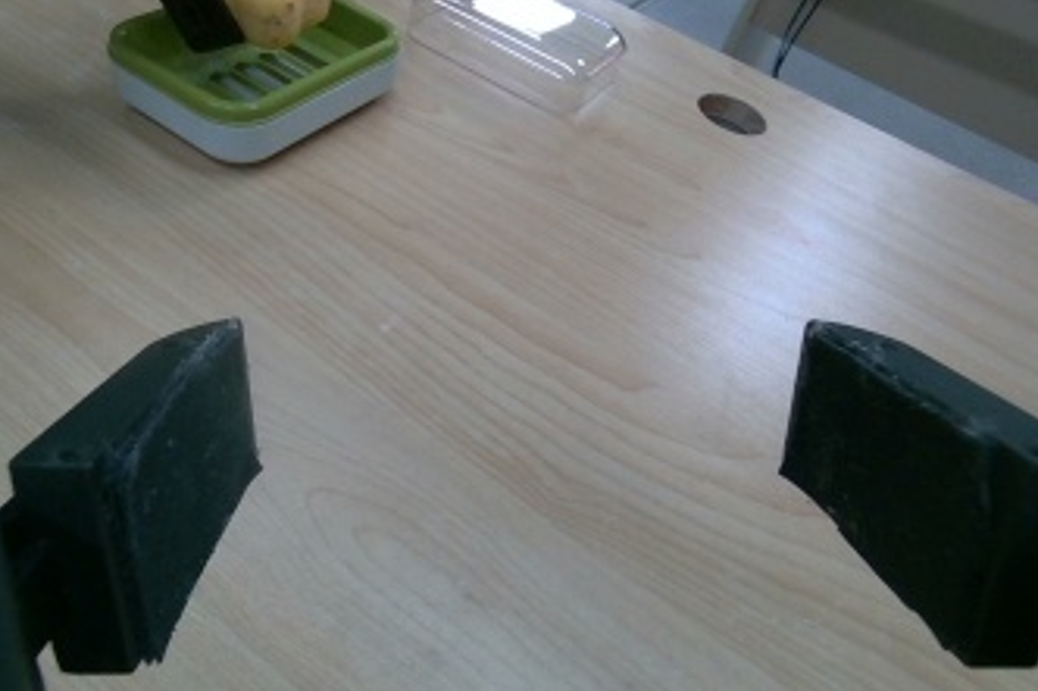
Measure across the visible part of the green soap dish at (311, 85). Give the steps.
Actual span: about 13.2 cm
Edge pixels: (120, 93), (391, 69)
Apparent span = sqrt((391 - 120)^2 + (93 - 69)^2) = 272 px
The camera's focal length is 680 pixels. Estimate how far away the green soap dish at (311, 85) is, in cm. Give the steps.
Distance = focal length * actual span / apparent span = 680 * 13.2 / 272 = 33.0 cm
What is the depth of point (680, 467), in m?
0.261
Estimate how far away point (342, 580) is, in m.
0.211
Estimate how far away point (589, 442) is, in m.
0.261
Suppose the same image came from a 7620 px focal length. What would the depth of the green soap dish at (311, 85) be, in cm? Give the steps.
Distance = focal length * actual span / apparent span = 7620 * 13.2 / 272 = 369.8 cm
